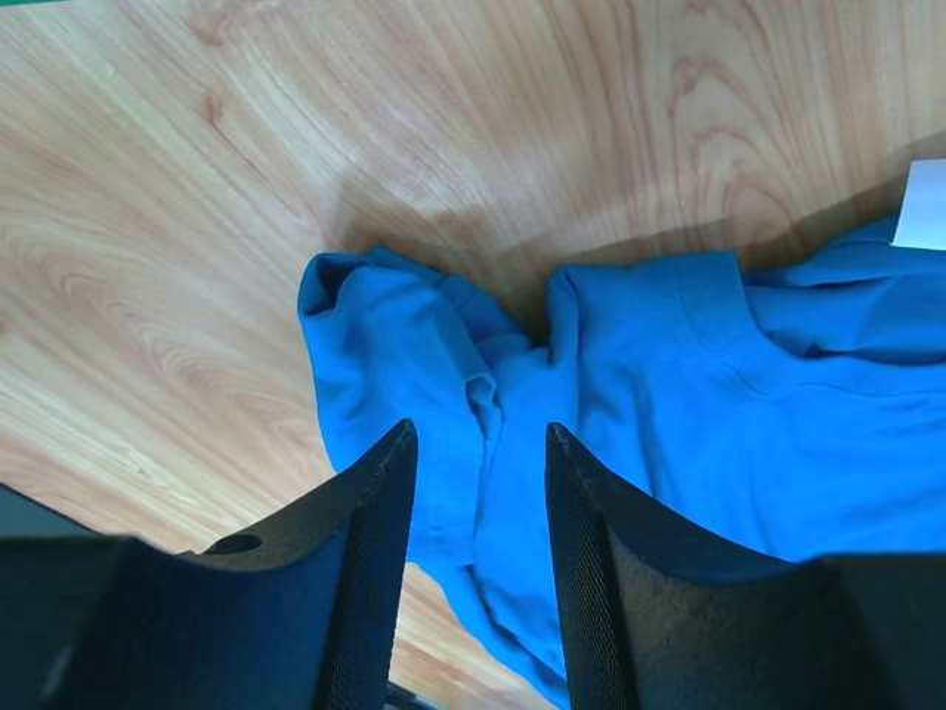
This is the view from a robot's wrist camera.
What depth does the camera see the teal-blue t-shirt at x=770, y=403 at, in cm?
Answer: 21.6
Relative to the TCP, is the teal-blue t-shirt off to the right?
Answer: Yes
